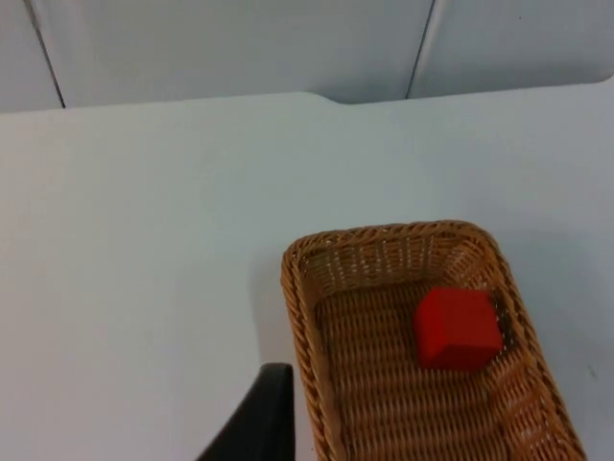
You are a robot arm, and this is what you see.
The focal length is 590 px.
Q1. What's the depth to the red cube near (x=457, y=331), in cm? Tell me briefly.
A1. The red cube near (x=457, y=331) appears at a camera distance of 44.7 centimetres.

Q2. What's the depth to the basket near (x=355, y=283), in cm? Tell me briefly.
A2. The basket near (x=355, y=283) appears at a camera distance of 51.7 centimetres.

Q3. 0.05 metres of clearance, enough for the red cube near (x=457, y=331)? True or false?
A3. false

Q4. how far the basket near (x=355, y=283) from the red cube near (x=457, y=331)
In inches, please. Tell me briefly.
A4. Going straight from the basket near (x=355, y=283) to the red cube near (x=457, y=331) covers 4.1 inches.

